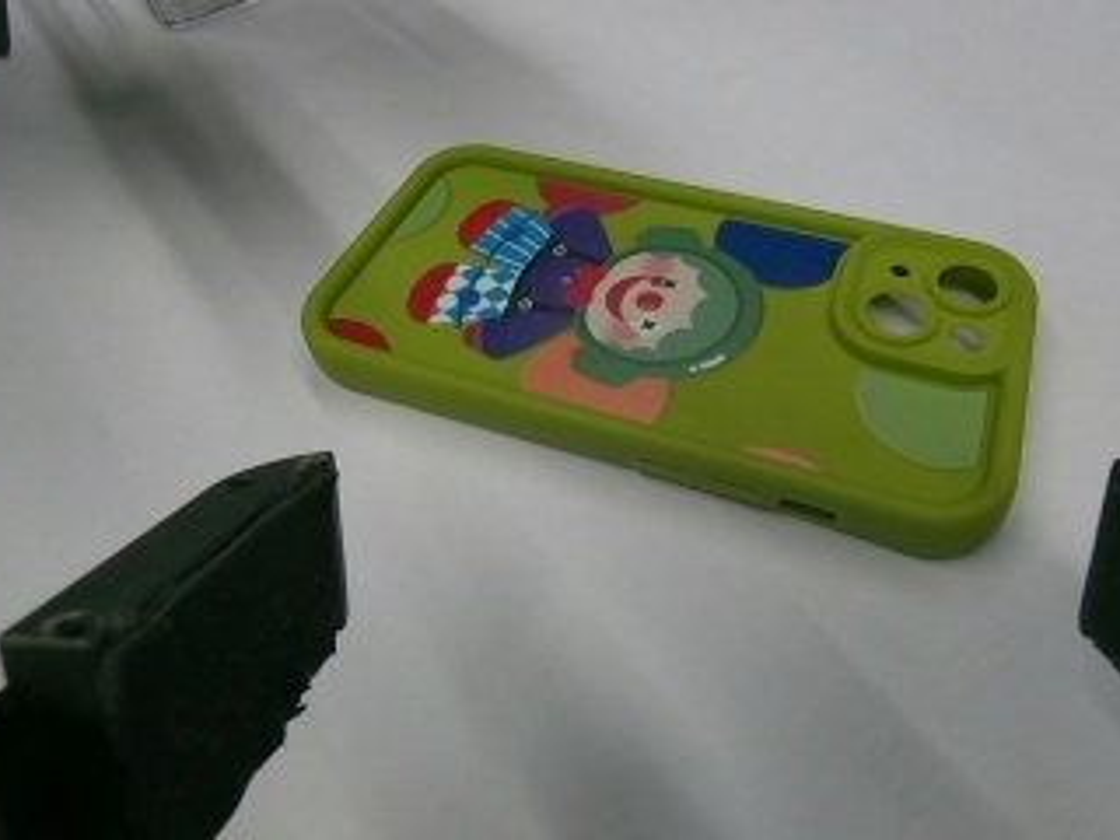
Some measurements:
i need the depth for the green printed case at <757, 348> 6.2 inches
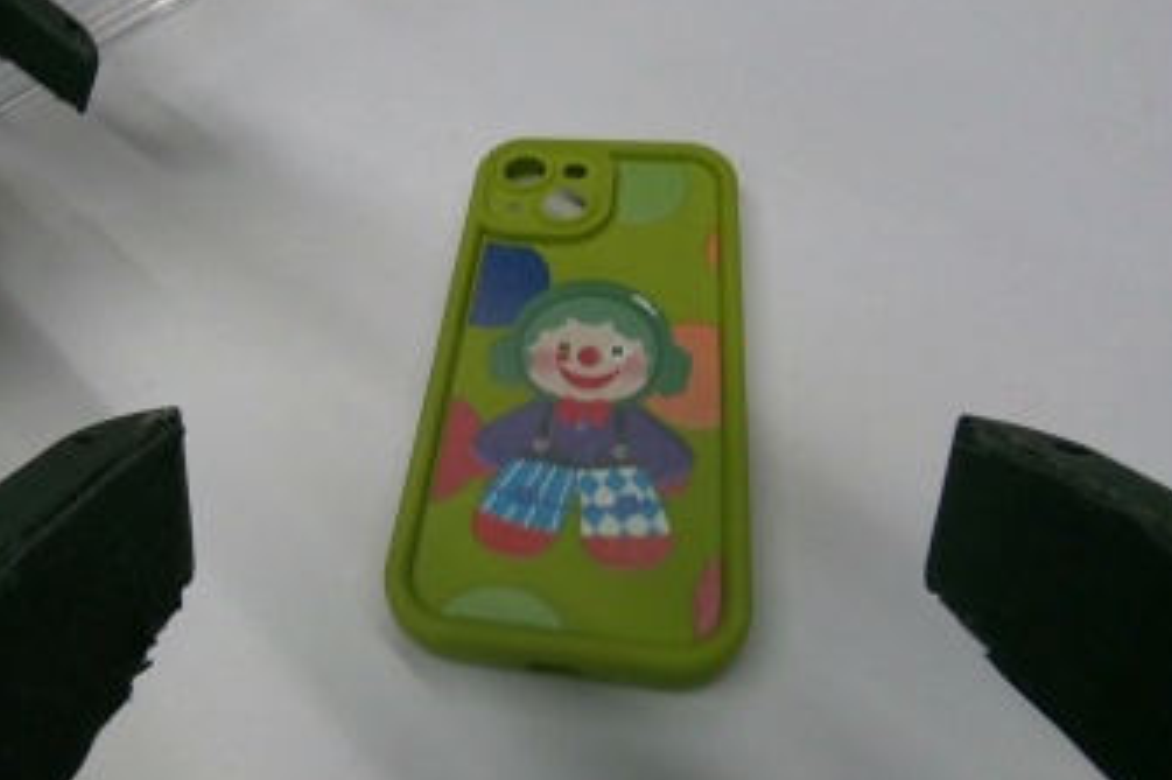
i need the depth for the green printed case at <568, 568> 6.2 inches
